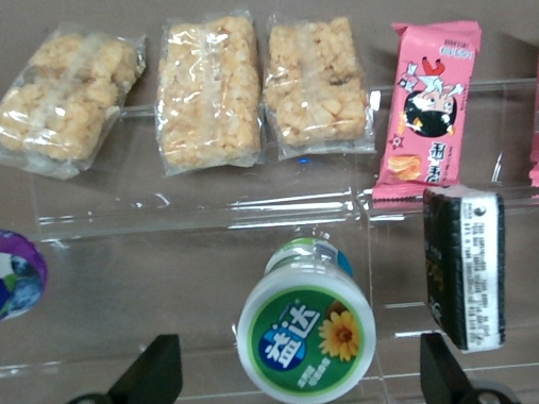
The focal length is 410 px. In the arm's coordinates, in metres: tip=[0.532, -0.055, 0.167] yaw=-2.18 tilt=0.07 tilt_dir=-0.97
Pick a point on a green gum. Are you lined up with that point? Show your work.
Green gum: at (305, 336)
Spot straight below the gripper: (304, 335)
Offset right in the picture ≈ 0.001 m
Offset up in the picture ≈ 0.000 m
Picture right, in the arm's axes = (cos(yaw), sin(yaw)) = (cos(-2.18), sin(-2.18)) = (-0.572, -0.820)
Picture up, in the arm's axes = (-sin(yaw), cos(yaw)) = (0.820, -0.572)
Move = offset right × picture right + offset up × picture up = 0.001 × (-0.572, -0.820) + 0.000 × (0.820, -0.572) = (-0.001, -0.001) m
Goal = tip + move = (0.532, -0.055) + (-0.001, -0.001) = (0.531, -0.056) m
Length of the move = √((-0.001)² + (-0.001)²) = 0.001 m
Lined up (within 0.02 m)? 0.001 < 0.02, so yes
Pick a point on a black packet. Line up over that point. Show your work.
Black packet: at (466, 266)
Spot straight below the gripper: (304, 335)
Offset right in the picture ≈ 0.074 m
Offset up in the picture ≈ 0.018 m
Picture right, in the arm's axes = (cos(yaw), sin(yaw)) = (cos(-2.18), sin(-2.18)) = (-0.572, -0.820)
Picture up, in the arm's axes = (-sin(yaw), cos(yaw)) = (0.820, -0.572)
Move = offset right × picture right + offset up × picture up = 0.074 × (-0.572, -0.820) + 0.018 × (0.820, -0.572) = (-0.028, -0.071) m
Goal = tip + move = (0.532, -0.055) + (-0.028, -0.071) = (0.504, -0.126) m
Length of the move = √((-0.028)² + (-0.071)²) = 0.076 m
Already lined up (within 0.02 m)? 0.076 ≥ 0.02, so no
